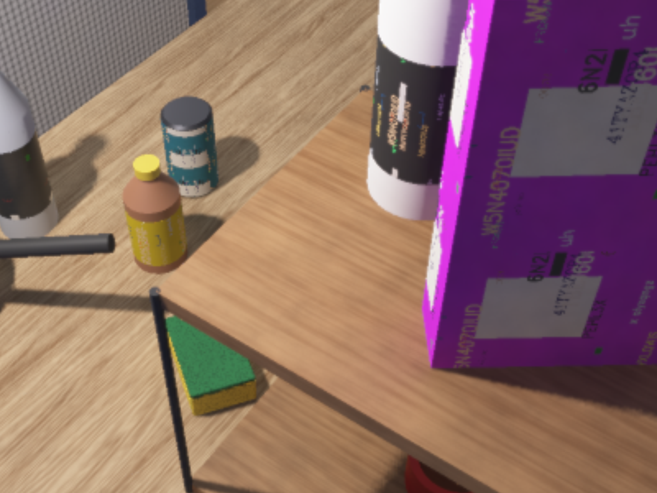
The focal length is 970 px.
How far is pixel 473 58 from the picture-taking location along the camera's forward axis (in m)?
0.526

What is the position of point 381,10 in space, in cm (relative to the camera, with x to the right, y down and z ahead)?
(3.7, -16.7, 69.3)

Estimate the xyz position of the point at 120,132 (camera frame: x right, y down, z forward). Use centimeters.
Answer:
(-29.4, -16.2, 134.8)

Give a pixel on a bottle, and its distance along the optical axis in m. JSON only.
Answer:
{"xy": [5, 140], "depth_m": 1.082}

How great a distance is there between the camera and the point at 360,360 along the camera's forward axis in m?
0.703

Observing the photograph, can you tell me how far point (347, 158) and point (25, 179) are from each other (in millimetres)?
474

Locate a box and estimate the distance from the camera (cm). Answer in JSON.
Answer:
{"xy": [636, 133], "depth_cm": 54.4}

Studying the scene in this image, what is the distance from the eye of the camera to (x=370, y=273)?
76.0 centimetres

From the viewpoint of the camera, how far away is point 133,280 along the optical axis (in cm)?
116.4

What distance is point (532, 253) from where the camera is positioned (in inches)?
24.15

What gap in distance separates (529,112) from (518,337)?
20.1 centimetres

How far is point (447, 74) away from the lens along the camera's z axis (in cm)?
69.1

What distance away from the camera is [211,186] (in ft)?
4.130

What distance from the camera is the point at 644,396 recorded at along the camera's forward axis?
0.689m

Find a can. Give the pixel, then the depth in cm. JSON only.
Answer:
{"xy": [191, 145], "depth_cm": 119.1}
